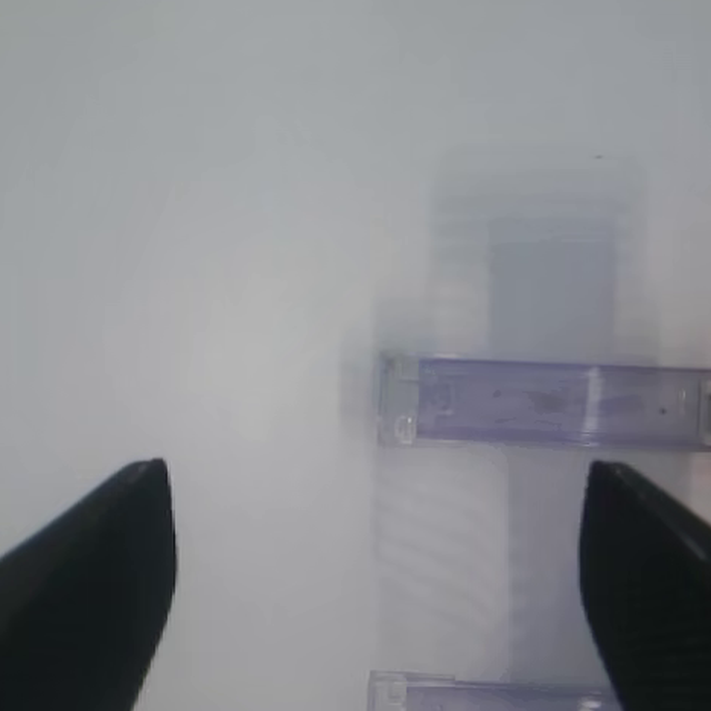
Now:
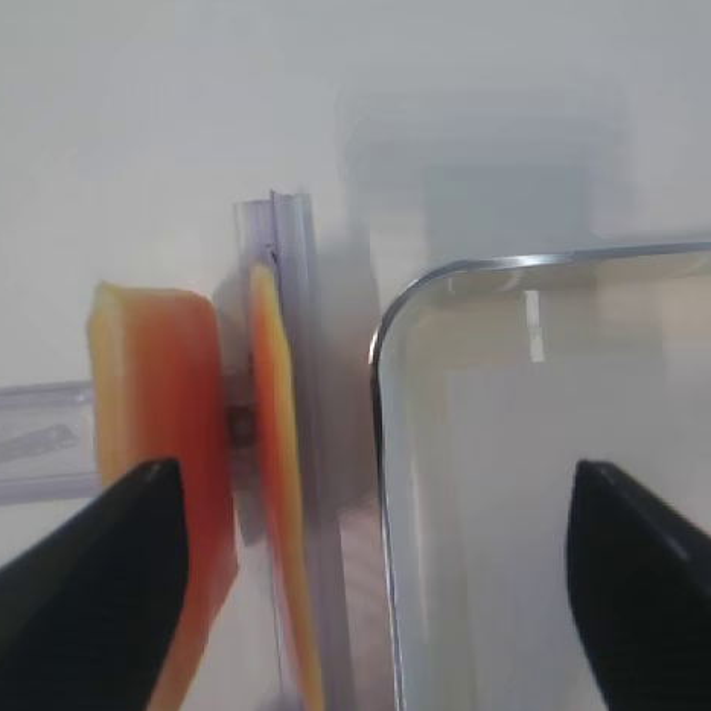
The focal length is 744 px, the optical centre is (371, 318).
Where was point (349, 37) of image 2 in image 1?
out of view
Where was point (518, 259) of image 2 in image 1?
out of view
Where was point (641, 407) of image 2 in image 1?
out of view
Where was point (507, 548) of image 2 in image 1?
out of view
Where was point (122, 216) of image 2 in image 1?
[703, 252]
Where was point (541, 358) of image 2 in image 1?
out of view
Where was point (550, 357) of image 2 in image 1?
out of view
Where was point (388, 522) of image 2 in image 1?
out of view
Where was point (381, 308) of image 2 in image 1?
out of view
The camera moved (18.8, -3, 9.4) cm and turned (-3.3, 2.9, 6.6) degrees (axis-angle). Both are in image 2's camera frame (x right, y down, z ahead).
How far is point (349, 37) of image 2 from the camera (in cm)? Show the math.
Same point in image 1: out of view, so can't triangulate
Depth by eye ≈ 21.5 cm
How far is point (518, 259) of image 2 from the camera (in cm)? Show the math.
Same point in image 1: out of view, so can't triangulate
Depth by eye ≈ 21.7 cm
